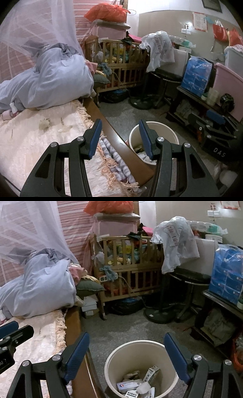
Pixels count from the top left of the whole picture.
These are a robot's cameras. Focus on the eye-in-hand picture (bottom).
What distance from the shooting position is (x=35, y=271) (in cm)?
45.5

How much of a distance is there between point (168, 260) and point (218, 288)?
1.462 ft

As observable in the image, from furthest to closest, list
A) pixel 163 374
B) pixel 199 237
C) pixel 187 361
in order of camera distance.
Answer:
pixel 199 237 → pixel 163 374 → pixel 187 361

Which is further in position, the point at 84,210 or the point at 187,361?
the point at 84,210

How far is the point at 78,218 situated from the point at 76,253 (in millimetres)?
518

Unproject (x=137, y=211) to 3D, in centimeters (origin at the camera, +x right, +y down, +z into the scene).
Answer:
(22.7, -133.8, 141.5)

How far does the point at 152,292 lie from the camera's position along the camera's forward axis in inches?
50.26

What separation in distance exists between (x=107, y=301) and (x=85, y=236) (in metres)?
0.970

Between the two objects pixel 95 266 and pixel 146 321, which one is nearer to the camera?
pixel 95 266

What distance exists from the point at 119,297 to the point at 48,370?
1128 mm

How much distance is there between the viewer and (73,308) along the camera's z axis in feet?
1.852

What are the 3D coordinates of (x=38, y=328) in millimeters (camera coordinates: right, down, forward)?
(-377, 127, 420)

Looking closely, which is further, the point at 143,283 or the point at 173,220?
the point at 143,283

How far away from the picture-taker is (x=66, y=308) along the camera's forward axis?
1.757 ft

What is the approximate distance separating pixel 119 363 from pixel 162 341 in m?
0.574

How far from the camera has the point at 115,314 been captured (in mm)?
1284

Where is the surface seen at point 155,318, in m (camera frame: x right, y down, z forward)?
(0.330, 0.187, 1.118)

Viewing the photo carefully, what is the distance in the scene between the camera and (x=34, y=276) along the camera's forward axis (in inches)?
17.32

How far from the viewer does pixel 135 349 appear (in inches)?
17.96

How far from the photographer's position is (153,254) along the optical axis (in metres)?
1.117

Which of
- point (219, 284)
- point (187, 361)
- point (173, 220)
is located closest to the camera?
point (187, 361)

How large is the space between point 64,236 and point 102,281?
0.943 m

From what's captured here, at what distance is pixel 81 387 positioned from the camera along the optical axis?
0.210 meters
